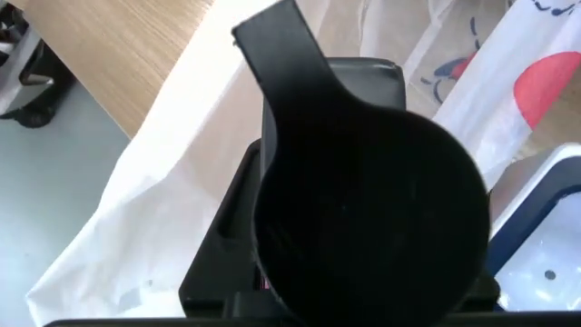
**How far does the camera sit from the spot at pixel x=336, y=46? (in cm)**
about 25.1cm

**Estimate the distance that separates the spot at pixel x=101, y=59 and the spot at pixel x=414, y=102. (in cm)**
about 36.7cm

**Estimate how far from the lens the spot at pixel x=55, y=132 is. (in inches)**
about 53.3in

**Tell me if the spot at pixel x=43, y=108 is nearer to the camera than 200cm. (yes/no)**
yes

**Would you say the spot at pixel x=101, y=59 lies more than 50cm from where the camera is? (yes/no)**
no

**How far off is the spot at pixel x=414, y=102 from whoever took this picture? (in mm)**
about 233mm

